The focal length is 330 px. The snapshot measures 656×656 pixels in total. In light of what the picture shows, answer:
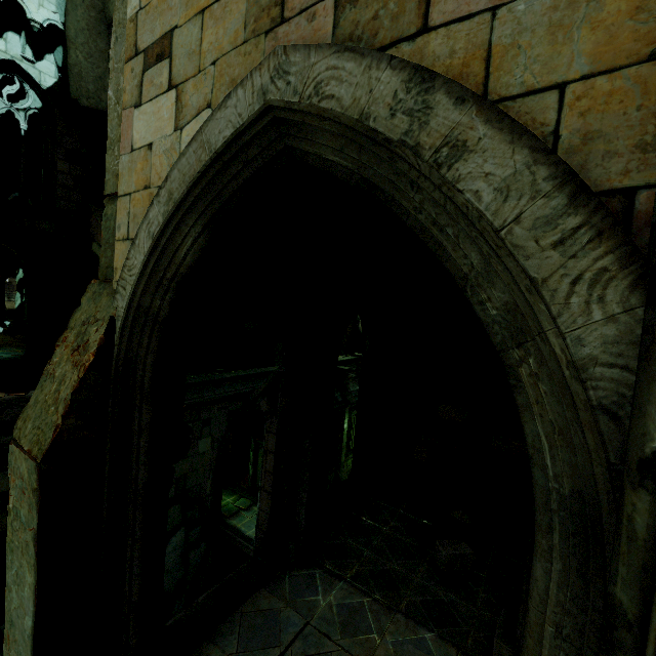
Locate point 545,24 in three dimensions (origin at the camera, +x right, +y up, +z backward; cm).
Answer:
(81, 112, -121)

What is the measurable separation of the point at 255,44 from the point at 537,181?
1.94 m

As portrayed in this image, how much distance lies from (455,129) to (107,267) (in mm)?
3367

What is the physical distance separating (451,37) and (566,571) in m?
2.18

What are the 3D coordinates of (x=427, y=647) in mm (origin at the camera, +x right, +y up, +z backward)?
(1326, -4236, -4352)

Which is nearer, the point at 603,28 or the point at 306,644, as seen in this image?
the point at 603,28

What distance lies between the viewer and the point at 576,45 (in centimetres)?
116

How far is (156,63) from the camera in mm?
2680

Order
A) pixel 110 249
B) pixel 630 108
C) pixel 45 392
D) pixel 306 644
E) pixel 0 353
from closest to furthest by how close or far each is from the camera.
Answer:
1. pixel 630 108
2. pixel 45 392
3. pixel 110 249
4. pixel 306 644
5. pixel 0 353

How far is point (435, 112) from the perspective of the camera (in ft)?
4.50

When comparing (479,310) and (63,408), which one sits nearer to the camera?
(479,310)

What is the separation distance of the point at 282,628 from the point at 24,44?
2077cm

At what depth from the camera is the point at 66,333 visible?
321 centimetres

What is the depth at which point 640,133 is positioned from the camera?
107 cm

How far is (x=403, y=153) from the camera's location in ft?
4.64

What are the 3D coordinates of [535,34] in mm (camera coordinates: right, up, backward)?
(779, 1102, -1230)

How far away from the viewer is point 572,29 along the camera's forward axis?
3.84 feet

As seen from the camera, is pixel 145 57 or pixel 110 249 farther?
pixel 110 249

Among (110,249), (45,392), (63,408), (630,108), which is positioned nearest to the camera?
(630,108)

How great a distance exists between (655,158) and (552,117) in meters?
0.35

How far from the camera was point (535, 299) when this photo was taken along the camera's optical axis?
114 cm

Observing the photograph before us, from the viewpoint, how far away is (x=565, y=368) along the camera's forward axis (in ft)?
3.61

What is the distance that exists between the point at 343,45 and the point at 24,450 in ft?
12.4
